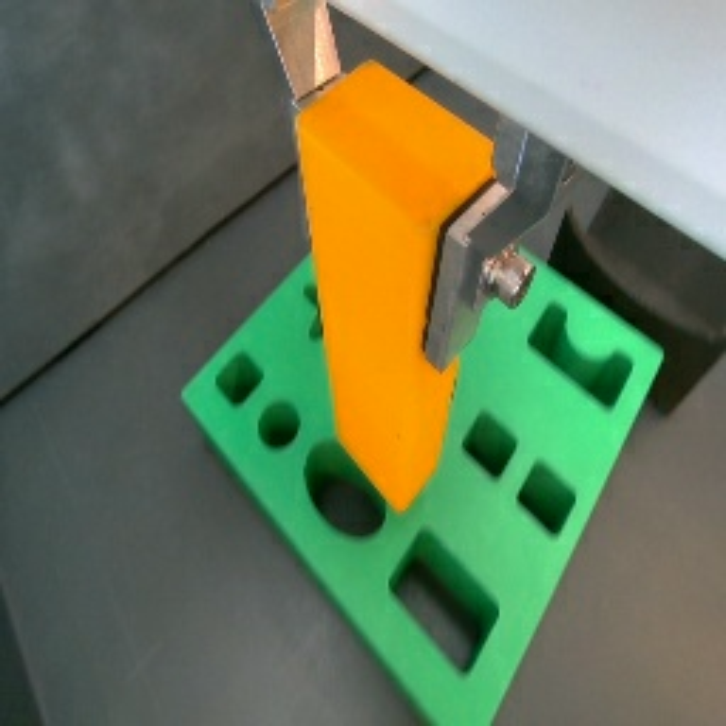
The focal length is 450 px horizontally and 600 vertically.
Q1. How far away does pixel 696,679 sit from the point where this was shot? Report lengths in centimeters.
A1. 25.9 centimeters

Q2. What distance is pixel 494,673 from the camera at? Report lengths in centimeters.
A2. 22.1 centimeters

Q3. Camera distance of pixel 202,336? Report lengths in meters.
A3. 0.375 meters

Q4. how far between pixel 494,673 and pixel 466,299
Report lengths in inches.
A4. 6.7 inches

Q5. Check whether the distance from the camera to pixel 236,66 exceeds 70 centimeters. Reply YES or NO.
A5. NO

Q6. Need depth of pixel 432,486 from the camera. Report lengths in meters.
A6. 0.263 meters

